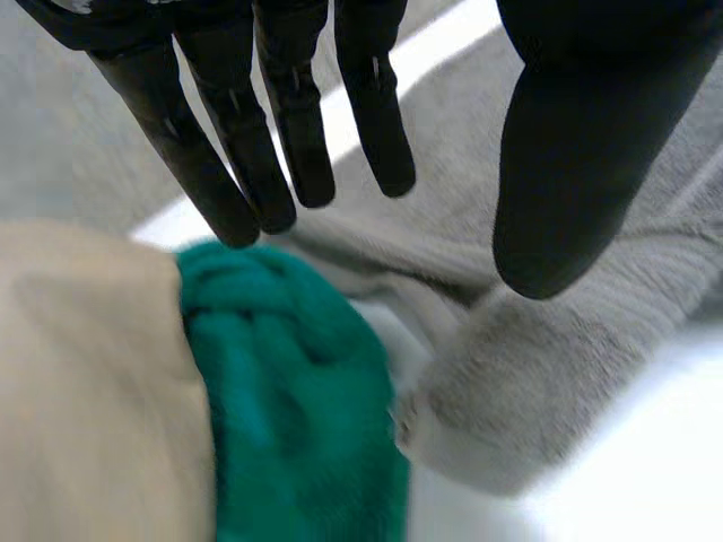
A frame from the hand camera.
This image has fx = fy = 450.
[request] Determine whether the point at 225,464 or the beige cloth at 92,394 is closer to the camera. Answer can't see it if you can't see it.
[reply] the beige cloth at 92,394
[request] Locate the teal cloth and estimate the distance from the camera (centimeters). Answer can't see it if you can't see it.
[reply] 295,394, 22.3 cm
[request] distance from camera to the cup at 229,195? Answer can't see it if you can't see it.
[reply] can't see it
